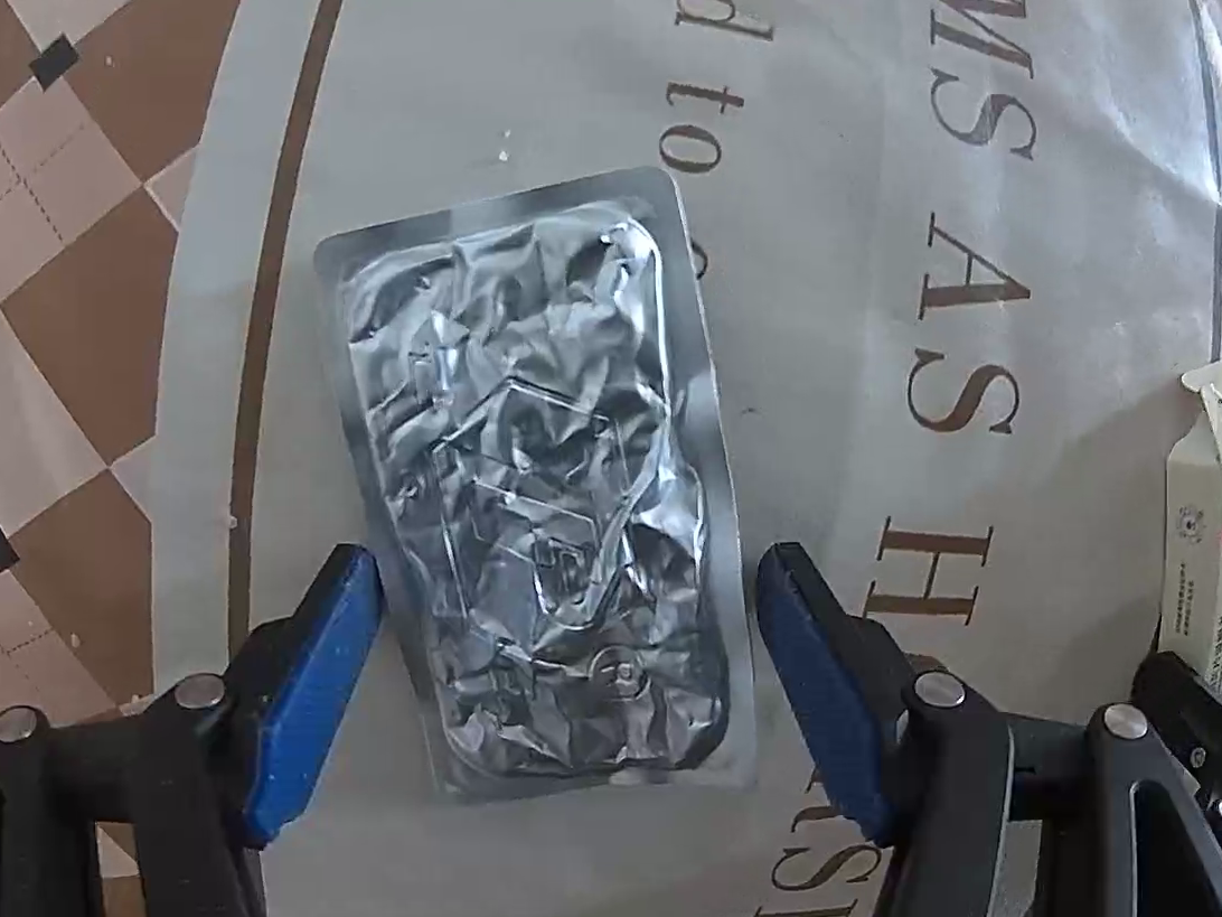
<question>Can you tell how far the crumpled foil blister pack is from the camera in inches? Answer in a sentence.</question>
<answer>I'd estimate 4.0 inches.</answer>
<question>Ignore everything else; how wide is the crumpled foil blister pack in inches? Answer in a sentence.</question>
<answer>That'd be about 2.2 inches.</answer>
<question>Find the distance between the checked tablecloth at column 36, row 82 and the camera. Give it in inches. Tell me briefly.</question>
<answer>4.1 inches or so.</answer>
